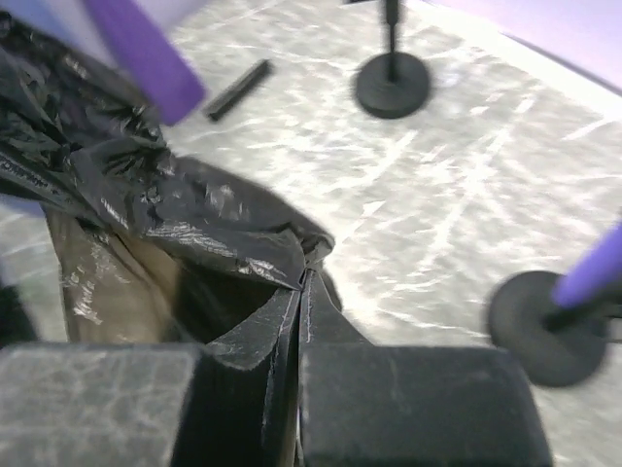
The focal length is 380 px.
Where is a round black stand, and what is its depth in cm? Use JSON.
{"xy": [560, 354], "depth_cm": 36.4}
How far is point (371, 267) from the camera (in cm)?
44.4
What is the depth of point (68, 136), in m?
0.15
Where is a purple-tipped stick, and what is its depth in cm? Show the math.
Pixel: (139, 46)
Opposite edges: (123, 66), (164, 36)
Size in pixels = √((164 - 123)² + (66 - 36)²) = 51 px
True size ≈ 6.6 cm
Depth = focal length × true size / size in pixels = 380 × 6.6 / 51 = 49.2 cm
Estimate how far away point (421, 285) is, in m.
0.43
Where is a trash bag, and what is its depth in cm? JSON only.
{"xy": [219, 252], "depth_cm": 14.1}
